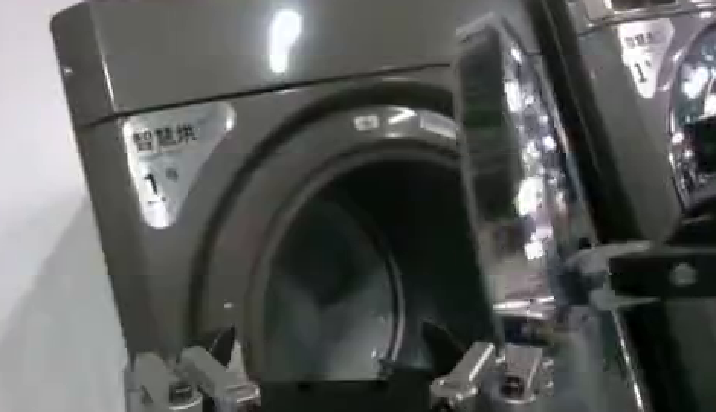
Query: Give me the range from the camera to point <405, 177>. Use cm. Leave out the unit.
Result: 66.2
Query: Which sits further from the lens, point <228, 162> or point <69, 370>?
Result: point <69, 370>
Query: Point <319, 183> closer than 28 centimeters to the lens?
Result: No
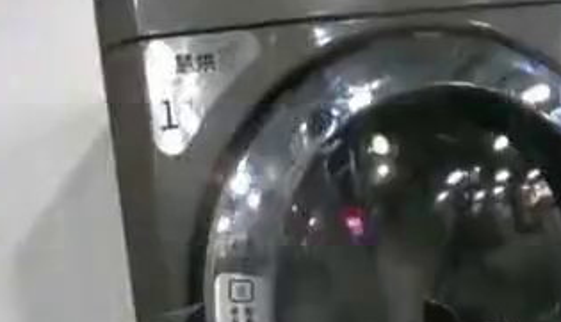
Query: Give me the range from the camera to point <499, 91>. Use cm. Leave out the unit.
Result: 64.6
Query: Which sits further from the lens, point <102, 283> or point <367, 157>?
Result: point <102, 283>
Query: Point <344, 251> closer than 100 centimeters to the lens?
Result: Yes
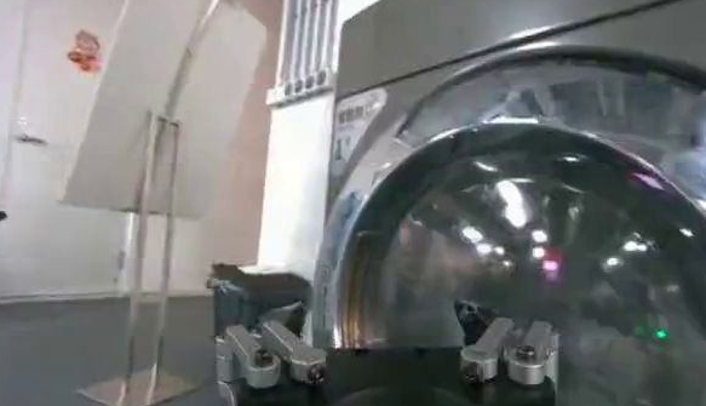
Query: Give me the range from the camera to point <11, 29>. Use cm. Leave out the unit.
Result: 271.5
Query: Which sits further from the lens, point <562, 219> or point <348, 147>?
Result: point <348, 147>
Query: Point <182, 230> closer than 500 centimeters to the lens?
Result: Yes
